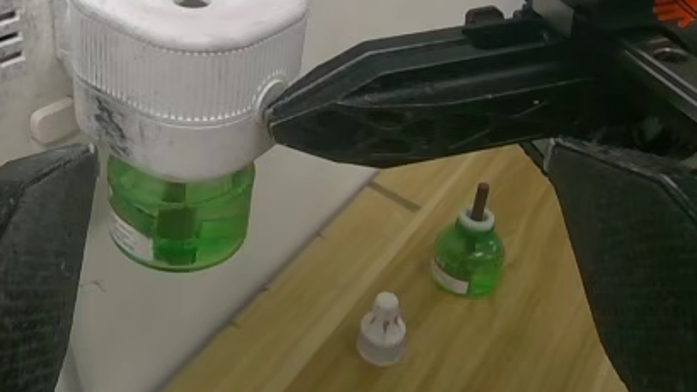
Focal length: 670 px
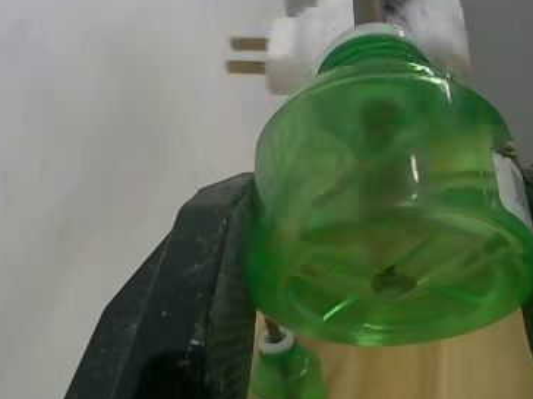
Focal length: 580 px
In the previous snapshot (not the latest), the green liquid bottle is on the left.
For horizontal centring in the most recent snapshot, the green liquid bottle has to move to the left.
